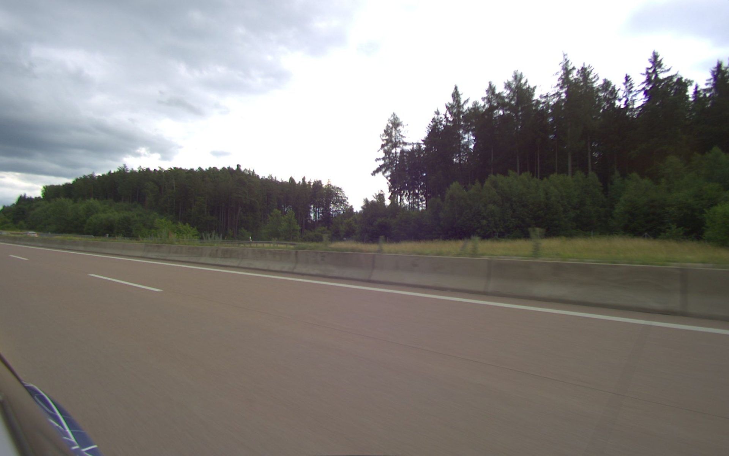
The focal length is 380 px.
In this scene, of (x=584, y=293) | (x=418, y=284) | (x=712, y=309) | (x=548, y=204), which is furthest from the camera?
(x=548, y=204)

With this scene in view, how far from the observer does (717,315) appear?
20.4 ft

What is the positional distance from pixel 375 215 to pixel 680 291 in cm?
6433

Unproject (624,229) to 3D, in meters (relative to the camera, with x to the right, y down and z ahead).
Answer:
(33.27, 0.31, 47.47)

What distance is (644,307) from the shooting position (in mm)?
6830

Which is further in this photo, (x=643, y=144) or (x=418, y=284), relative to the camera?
(x=643, y=144)

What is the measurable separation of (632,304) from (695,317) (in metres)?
0.89

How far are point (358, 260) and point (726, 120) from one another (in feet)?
263

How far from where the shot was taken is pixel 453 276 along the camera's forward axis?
9.43 m

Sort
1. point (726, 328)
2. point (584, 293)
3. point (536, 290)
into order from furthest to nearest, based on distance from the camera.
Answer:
point (536, 290) → point (584, 293) → point (726, 328)

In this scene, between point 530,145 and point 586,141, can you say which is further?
point 530,145

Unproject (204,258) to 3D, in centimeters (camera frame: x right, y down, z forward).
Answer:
(-720, 145, 1772)

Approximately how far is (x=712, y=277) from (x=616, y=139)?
76.7 meters

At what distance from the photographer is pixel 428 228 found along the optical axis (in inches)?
2385

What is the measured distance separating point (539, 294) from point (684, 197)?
159ft

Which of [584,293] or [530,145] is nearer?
[584,293]

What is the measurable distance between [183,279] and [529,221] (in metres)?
49.0

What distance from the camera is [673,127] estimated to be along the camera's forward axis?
61.0m

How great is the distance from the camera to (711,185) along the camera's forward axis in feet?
142

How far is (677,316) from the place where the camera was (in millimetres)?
6436

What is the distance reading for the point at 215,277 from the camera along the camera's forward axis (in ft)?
42.3

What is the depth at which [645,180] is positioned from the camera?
5167 centimetres

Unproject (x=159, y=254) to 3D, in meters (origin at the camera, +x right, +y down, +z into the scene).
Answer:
(-11.07, 1.48, 21.05)
